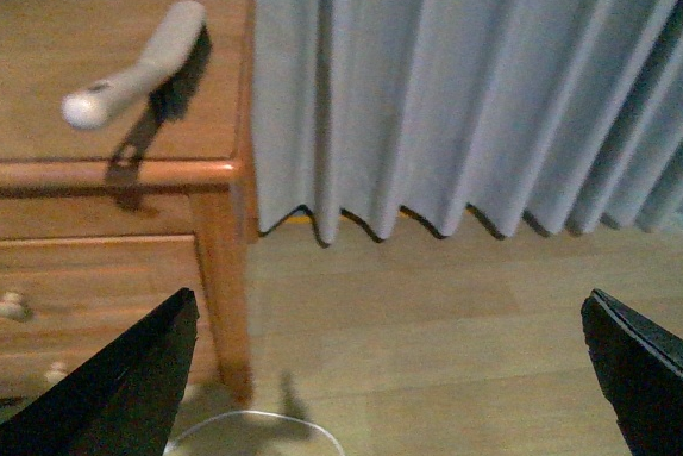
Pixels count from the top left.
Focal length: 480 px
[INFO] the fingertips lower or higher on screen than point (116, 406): higher
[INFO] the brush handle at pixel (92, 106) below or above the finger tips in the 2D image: above
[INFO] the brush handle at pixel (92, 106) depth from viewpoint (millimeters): 282
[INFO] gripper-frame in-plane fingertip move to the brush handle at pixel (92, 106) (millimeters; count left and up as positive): [162, -23]
